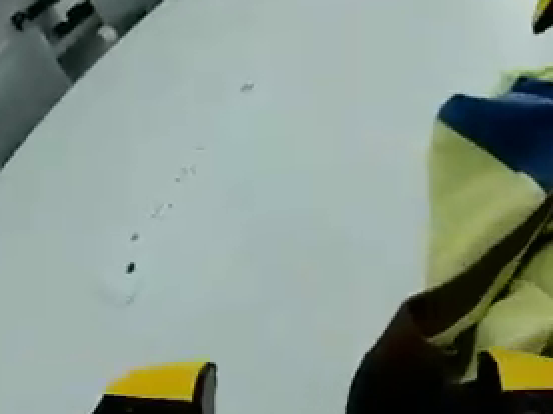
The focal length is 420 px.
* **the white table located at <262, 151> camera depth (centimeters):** 35.8
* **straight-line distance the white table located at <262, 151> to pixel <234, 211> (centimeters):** 6.4
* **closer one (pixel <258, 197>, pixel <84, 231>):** pixel <258, 197>
